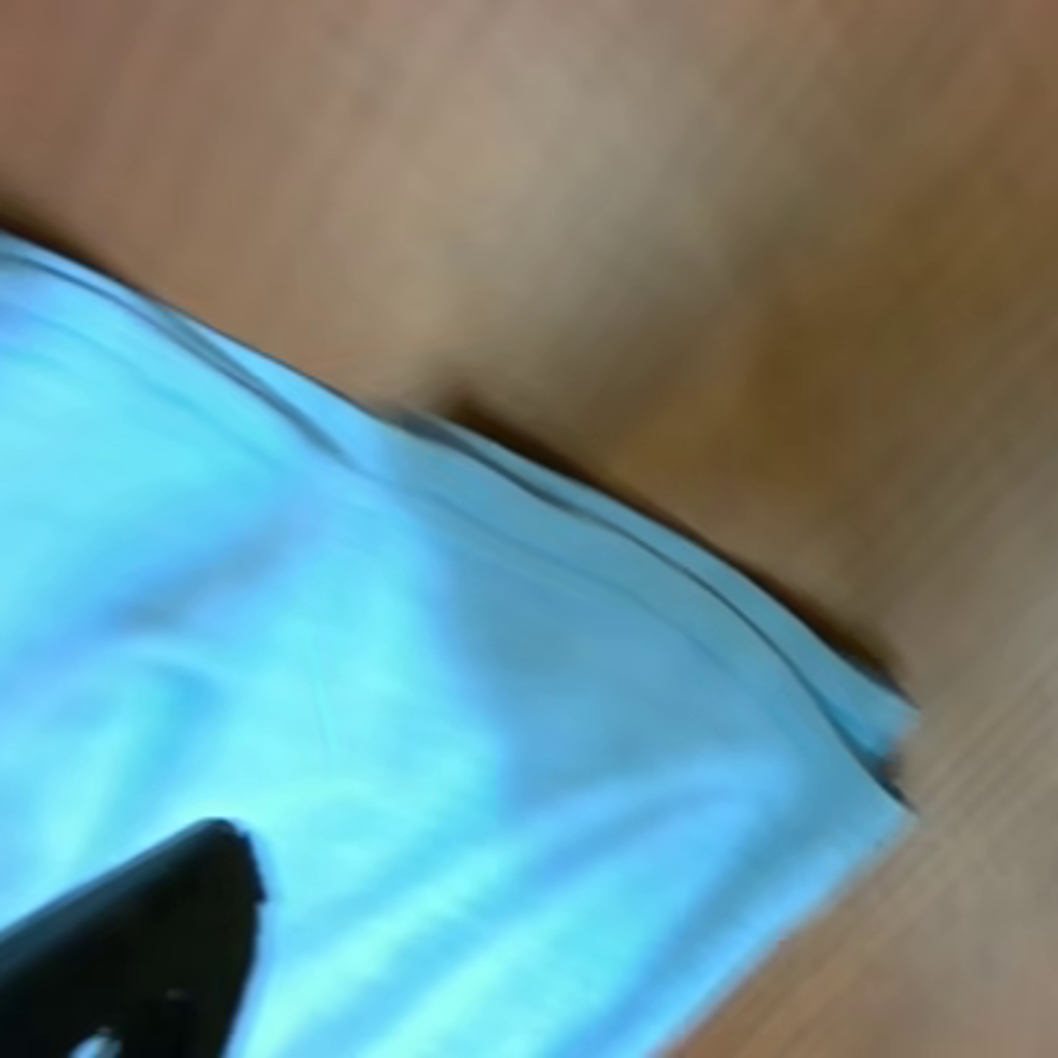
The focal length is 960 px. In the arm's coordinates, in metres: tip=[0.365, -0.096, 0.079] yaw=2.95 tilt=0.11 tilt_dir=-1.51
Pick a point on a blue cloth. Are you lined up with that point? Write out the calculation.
Blue cloth: pixel (160, 598)
Going straight down, the gripper lands at: (691, 566)
Error right in the image: about -0.101 m
Error up in the image: about -0.008 m
Image right, in the arm's axes = (cos(yaw), sin(yaw)) = (cos(2.95), sin(2.95)) = (-0.982, 0.190)
Image up, in the arm's axes = (-sin(yaw), cos(yaw)) = (-0.190, -0.982)
Move = error right * image right + error up * image up = -0.101 * (-0.982, 0.190) + (-0.008) * (-0.190, -0.982) = (0.101, -0.011) m
New position = tip + move = (0.365, -0.096) + (0.101, -0.011) = (0.466, -0.107) m
Distance to move = sqrt(0.101^2 + (-0.011)^2) = 0.102 m
Lined up (within 0.02 m)? 0.102 >= 0.02, so no
